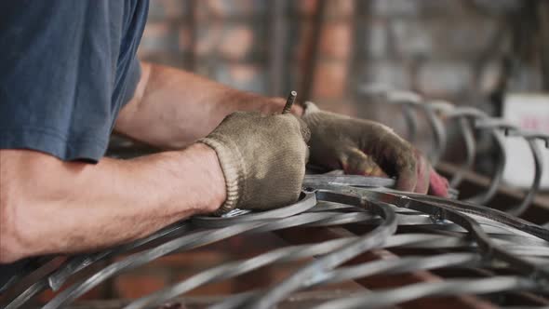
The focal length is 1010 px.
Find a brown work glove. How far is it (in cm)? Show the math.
Pixel: (369, 151)
Opposite edges: (302, 117), (446, 186)
Apparent size = sqrt((446 - 302)^2 + (186 - 117)^2) = 160 px
Real size ≈ 20.0 cm
Distance = focal length * real size / apparent size = 1010 * 20.0 / 160 = 126.2 cm
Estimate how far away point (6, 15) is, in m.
1.016
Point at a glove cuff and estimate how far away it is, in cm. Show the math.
Pixel: (227, 169)
Opposite edges: (220, 135), (234, 208)
Apparent size = sqrt((234 - 220)^2 + (208 - 135)^2) = 74 px
Real size ≈ 8.1 cm
Distance = focal length * real size / apparent size = 1010 * 8.1 / 74 = 110.6 cm
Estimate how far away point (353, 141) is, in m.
1.285
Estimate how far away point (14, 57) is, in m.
0.998
